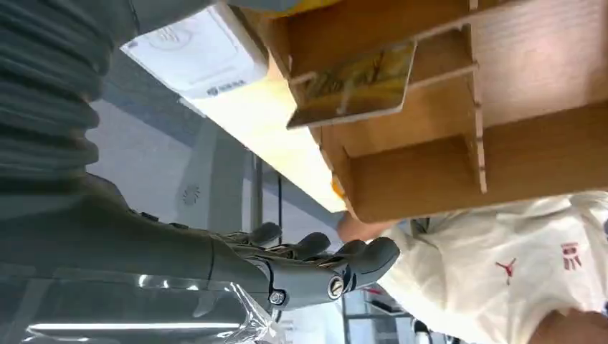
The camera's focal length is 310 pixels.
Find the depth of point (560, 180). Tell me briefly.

Somewhere near 20.1cm.

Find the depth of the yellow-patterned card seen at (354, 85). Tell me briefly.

Somewhere near 14.3cm.

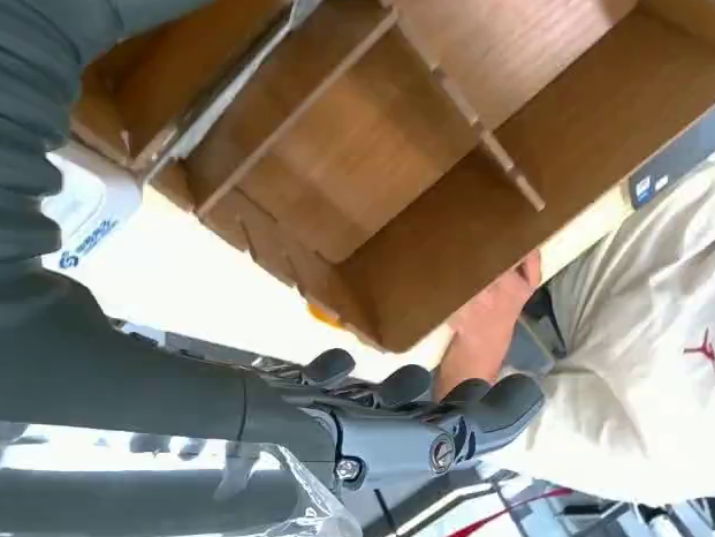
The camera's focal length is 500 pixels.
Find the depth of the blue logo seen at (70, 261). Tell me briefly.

Somewhere near 24.8cm.

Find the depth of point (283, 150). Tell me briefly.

Somewhere near 21.4cm.

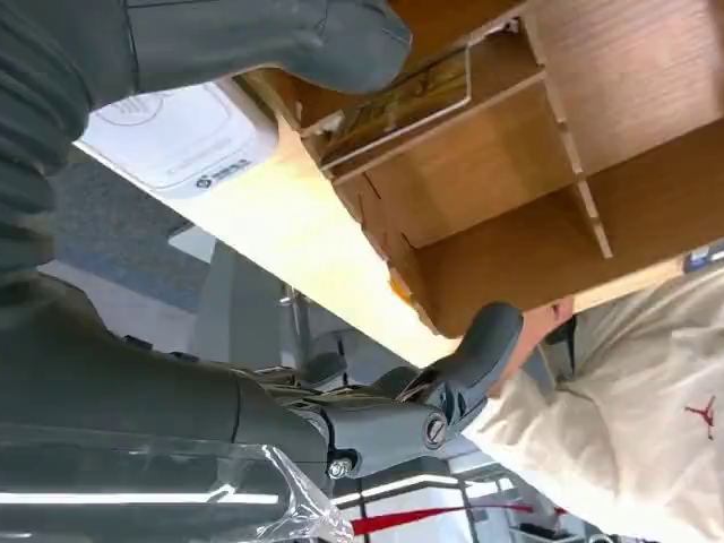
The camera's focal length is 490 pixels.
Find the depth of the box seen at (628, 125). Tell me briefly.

Somewhere near 23.5cm.

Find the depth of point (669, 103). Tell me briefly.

Somewhere near 22.8cm.

